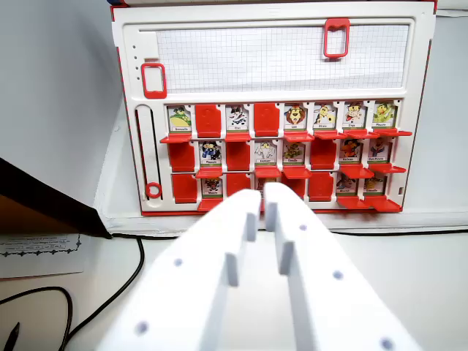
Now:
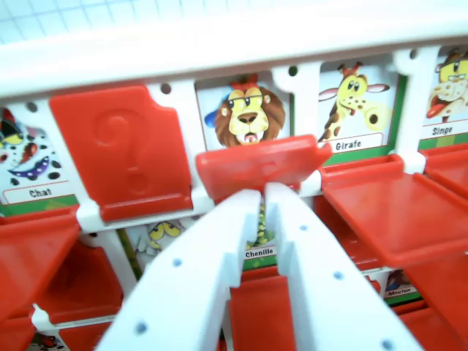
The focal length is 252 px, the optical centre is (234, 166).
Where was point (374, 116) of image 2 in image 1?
[330, 118]
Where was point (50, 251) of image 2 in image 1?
[247, 136]
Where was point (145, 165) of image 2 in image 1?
[269, 122]
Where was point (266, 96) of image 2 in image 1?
[300, 109]
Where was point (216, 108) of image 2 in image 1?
[287, 111]
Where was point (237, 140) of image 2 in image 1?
[291, 120]
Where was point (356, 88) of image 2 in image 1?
[324, 110]
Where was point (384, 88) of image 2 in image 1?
[332, 111]
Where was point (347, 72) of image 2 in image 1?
[322, 105]
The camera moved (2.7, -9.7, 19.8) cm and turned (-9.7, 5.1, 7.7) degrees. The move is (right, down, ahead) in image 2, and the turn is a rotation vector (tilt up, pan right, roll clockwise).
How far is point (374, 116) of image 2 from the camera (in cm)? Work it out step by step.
Same point in image 1: (330, 118)
Lens distortion: small
With the camera's turn undone = (330, 118) rotated by (9.7, -5.1, -7.7) degrees = (299, 63)
Shift in x = 299 - 374 = -75 px
Pixels from centre = 299 - 234 = 65 px
Depth = (focal length * move right - pixels from centre * move ahead) / shift = (252 * 2.7 - 65 * 19.8) / (-75) = (680.4 - 1287) / (-75) = -606.6 / (-75) = 8.1 cm
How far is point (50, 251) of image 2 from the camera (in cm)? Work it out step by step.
Same point in image 1: (247, 136)
Lens distortion: small
With the camera's turn undone = (247, 136) rotated by (9.7, -5.1, -7.7) degrees = (217, 91)
Shift in x = 217 - 50 = 167 px
Pixels from centre = 217 - 234 = -17 px
Depth = (focal length * move right - pixels from centre * move ahead) / shift = (252 * 2.7 - (-17) * 19.8) / 167 = (680.4 - (-336.6)) / 167 = 1017 / 167 = 6.1 cm
